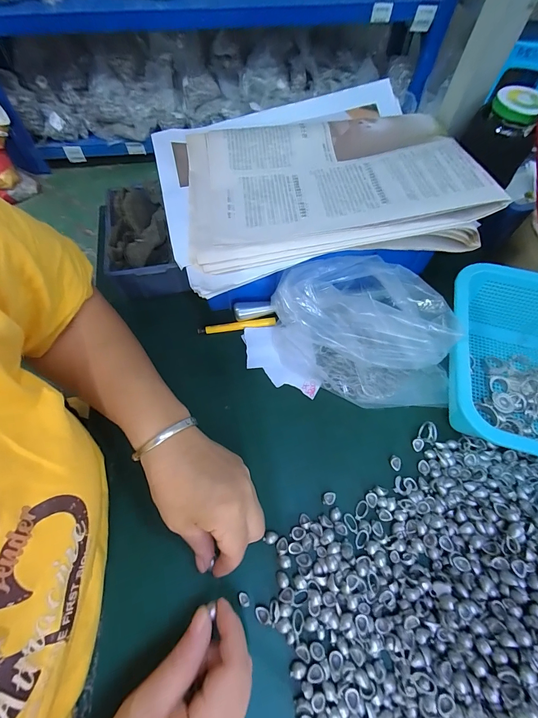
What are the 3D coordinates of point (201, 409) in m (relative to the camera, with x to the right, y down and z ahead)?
(-0.070, 0.052, 0.332)

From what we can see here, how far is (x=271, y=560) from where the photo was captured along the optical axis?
27.1 cm

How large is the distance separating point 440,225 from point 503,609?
310 mm

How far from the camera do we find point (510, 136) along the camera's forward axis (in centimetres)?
30.5

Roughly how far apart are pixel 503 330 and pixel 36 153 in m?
2.28

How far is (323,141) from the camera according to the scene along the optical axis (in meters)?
0.35

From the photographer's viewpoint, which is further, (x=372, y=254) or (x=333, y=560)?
(x=372, y=254)

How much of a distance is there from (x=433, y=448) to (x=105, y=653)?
326 millimetres

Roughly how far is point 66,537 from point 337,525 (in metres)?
0.21

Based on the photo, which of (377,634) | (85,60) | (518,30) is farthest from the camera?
(85,60)

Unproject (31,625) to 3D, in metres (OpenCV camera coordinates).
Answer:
(-0.126, 0.141, 0.168)

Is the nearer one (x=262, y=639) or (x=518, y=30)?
(x=262, y=639)

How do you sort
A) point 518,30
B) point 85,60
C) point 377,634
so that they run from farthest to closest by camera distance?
point 85,60
point 518,30
point 377,634

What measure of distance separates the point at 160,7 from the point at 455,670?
218.5 cm

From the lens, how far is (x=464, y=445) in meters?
0.31

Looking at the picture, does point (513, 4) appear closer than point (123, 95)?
Yes

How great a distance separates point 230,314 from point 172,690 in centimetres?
31.2

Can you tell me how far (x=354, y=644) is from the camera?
0.792ft

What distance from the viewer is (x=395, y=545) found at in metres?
0.28

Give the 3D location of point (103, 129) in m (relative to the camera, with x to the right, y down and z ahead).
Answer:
(-0.878, -1.223, 1.694)

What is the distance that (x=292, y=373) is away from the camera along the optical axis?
34.8 cm

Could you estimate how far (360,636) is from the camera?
0.24 meters

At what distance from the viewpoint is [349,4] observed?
1263mm
